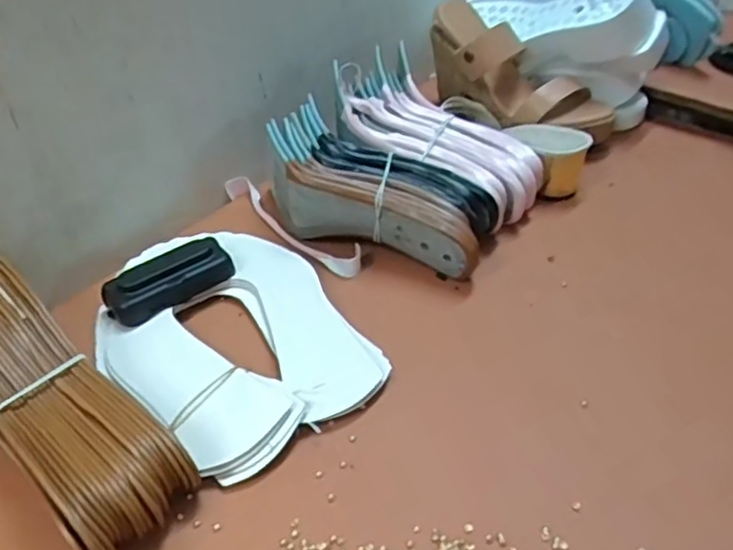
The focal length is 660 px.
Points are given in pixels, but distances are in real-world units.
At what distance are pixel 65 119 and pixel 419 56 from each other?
1.539 feet

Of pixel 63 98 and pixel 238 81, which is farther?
pixel 238 81

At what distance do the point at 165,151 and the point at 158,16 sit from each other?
4.58 inches

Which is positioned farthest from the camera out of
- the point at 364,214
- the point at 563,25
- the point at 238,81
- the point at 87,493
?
the point at 563,25

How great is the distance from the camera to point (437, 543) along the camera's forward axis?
39.3cm

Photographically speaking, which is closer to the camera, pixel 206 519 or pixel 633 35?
pixel 206 519

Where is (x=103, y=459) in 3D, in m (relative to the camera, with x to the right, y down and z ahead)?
(-0.156, 0.109, 0.381)

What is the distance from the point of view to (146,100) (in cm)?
56.3

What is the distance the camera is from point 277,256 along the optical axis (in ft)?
1.883

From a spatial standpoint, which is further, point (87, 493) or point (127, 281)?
point (127, 281)

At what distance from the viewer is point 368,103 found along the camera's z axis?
649 mm

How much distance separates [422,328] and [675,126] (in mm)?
424

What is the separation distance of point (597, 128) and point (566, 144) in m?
0.114

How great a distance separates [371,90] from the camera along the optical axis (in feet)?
2.191

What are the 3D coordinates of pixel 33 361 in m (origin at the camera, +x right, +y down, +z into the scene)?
(-0.224, 0.058, 0.430)

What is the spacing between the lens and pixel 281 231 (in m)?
0.630

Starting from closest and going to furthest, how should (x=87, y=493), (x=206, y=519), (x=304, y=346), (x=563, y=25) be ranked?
1. (x=87, y=493)
2. (x=206, y=519)
3. (x=304, y=346)
4. (x=563, y=25)

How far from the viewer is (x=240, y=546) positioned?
0.396 metres

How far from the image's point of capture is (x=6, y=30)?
458mm

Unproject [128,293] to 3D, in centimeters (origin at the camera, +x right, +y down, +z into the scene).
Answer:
(-19.3, 1.5, 52.4)

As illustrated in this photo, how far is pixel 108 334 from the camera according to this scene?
0.522m

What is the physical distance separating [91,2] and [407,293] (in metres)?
0.342

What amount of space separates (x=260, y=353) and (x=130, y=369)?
99mm
